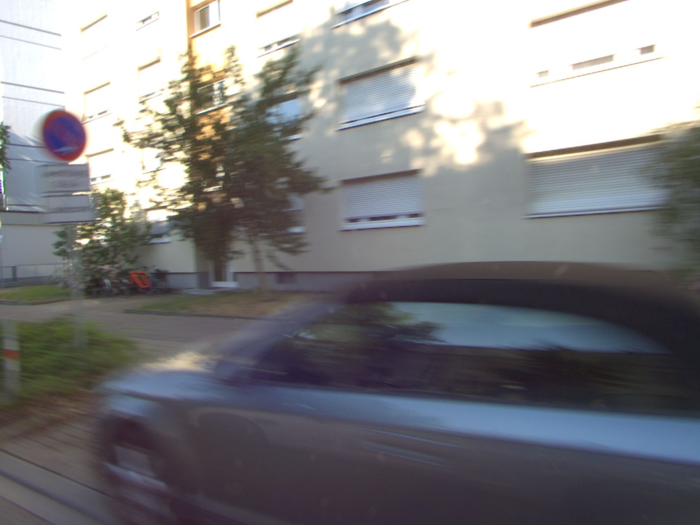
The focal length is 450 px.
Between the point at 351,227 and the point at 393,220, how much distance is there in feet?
4.41

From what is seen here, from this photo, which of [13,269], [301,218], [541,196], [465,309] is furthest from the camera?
[13,269]

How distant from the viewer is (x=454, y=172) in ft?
36.6

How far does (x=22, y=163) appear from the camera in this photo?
135 feet

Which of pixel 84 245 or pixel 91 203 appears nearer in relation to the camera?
pixel 91 203

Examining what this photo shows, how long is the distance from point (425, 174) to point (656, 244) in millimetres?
5022

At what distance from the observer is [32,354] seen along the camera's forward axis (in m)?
5.07

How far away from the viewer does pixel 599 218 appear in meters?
9.69

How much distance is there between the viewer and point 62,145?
4.93 metres

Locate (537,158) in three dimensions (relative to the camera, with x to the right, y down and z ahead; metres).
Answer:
(4.17, -2.23, 10.41)

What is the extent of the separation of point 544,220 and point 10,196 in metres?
47.8

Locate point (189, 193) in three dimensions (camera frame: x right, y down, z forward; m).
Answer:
(-3.52, -1.46, 9.61)

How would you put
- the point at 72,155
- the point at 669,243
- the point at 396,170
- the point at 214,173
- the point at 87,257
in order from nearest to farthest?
1. the point at 72,155
2. the point at 669,243
3. the point at 214,173
4. the point at 396,170
5. the point at 87,257

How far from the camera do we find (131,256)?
18353 mm

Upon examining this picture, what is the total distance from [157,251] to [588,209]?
1480 cm

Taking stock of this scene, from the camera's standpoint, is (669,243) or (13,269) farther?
(13,269)

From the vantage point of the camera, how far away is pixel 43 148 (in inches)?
192

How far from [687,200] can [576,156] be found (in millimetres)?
2327

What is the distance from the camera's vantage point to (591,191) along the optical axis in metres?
9.91

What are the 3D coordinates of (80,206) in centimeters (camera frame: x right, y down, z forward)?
(-313, -63, 500)

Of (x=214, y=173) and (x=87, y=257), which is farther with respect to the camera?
(x=87, y=257)

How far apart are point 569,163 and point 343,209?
5.77m

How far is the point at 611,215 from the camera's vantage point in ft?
31.4
